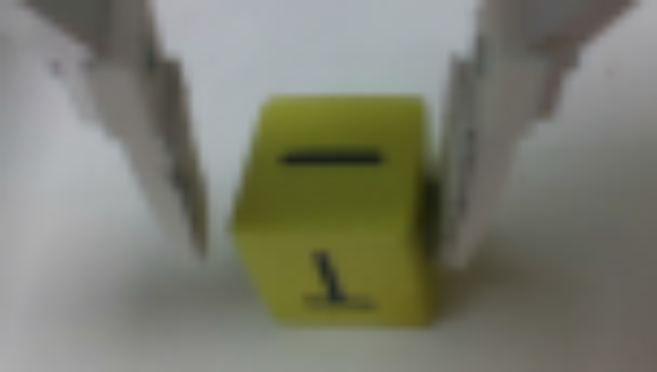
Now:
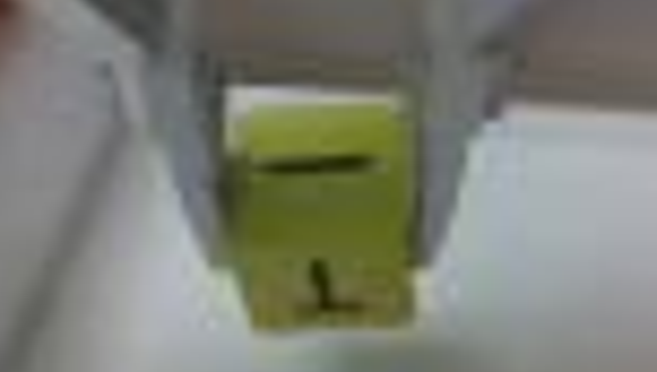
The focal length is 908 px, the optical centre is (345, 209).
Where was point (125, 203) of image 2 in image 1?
out of view
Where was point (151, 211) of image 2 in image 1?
[25, 124]
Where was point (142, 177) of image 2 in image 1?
[11, 89]
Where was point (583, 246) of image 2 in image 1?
hidden
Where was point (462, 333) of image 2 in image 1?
hidden
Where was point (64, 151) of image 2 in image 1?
out of view
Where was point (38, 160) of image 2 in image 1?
out of view
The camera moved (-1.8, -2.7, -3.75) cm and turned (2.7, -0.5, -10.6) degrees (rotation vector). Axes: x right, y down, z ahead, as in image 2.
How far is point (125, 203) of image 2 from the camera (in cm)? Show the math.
In image 1: out of view, so can't triangulate
Depth ≈ 28.4 cm
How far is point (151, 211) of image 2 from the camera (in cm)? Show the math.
In image 1: (25, 124)
Lens distortion: small
Without the rotation = (25, 124) rotated by (-2.7, 0.5, 10.6) degrees = (52, 111)
Disparity in y = 111 - 211 = -100 px
Pixels from centre = 111 - 209 = -98 px
Depth = (focal length × move down - pixels from centre × move ahead) / disparity = (908 × (-2.7) - (-98) × (-3.75)) / (-100) = (-2451.6 - 367.5) / (-100) = -2819.1 / (-100) = 28.2 cm
